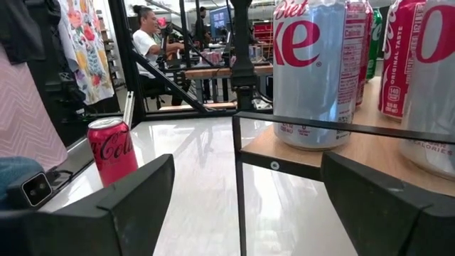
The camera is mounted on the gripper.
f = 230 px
Question: what's the side-to-side gap from the fingers to the Diet Coke can at 318,25
A: right: 0.048 m B: left: 0.048 m
Answer: A: right: 0.048 m

Question: Alignment to the red cola can at 405,16, two components please: lateral and vertical.
A: right: 0.149 m; up: 0.079 m B: left: 0.149 m; up: 0.079 m C: right: 0.149 m; down: 0.079 m D: left: 0.149 m; down: 0.079 m
Answer: A: right: 0.149 m; up: 0.079 m

Question: From the tips of the fingers, how far forward along the approach axis is the Diet Coke can at 318,25?
A: 0.068 m B: 0.123 m
Answer: A: 0.068 m

Question: How far in the gripper's pointing direction does the red cola can at 405,16 lie beyond the fingertips?
A: 0.081 m B: 0.049 m C: 0.133 m
Answer: C: 0.133 m

